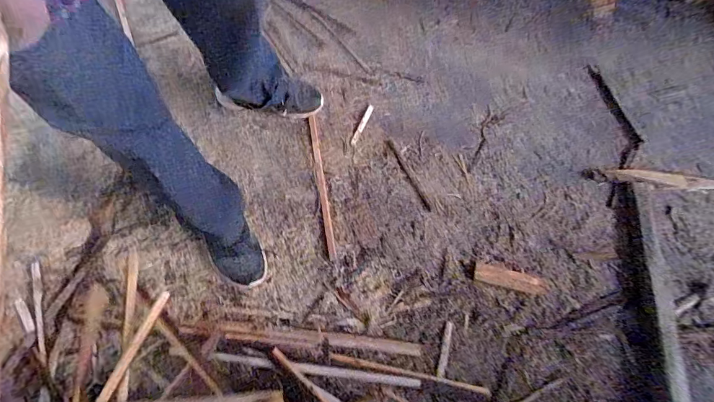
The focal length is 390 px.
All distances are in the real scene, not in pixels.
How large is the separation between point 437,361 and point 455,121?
615 millimetres

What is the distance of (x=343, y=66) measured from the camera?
1103 mm

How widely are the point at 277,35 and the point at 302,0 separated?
15.8cm

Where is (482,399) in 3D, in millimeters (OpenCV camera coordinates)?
(249, 393, 764)

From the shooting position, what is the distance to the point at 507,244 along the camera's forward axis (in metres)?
0.90

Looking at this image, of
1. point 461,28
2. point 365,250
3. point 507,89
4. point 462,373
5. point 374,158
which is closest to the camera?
point 462,373

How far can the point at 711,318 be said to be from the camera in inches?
32.55

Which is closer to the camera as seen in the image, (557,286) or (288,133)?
(557,286)

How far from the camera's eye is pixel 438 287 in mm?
850

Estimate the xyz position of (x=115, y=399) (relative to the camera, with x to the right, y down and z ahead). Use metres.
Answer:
(-0.396, 0.326, 0.633)

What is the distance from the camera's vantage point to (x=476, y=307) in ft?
2.74

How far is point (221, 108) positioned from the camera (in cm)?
100.5

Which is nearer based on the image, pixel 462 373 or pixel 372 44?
pixel 462 373

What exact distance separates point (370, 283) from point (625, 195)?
632 mm

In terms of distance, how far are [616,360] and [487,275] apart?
12.01 inches

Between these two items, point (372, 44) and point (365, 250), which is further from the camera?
point (372, 44)

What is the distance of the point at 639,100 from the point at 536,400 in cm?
94.3

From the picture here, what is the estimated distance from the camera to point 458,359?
2.605ft

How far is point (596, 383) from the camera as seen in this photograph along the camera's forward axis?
2.579 feet

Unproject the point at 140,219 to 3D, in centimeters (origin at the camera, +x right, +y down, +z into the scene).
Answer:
(-49.5, 4.2, 88.1)

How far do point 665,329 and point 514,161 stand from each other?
1.582 ft

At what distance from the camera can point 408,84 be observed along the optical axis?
1.08 m

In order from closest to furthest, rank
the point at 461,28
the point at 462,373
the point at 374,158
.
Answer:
the point at 462,373, the point at 374,158, the point at 461,28
